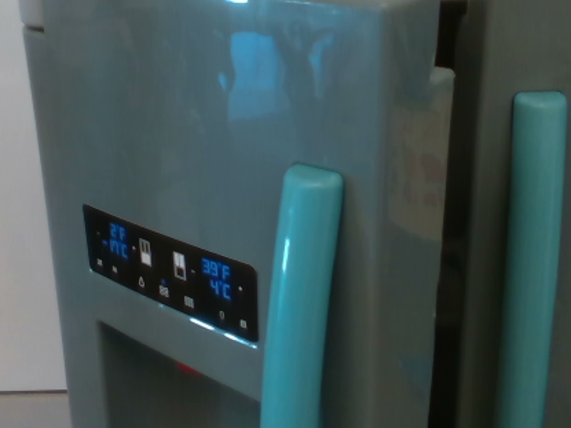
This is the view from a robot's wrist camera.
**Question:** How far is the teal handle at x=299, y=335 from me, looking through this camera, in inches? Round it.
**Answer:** 11

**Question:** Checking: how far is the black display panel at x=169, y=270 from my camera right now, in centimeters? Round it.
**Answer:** 32

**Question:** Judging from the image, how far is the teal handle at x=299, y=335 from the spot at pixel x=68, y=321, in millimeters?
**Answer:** 160

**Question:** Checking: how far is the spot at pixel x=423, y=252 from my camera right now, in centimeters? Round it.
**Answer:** 29

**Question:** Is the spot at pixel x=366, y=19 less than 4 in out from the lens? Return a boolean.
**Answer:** False

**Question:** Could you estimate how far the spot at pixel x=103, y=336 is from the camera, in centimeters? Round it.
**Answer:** 37

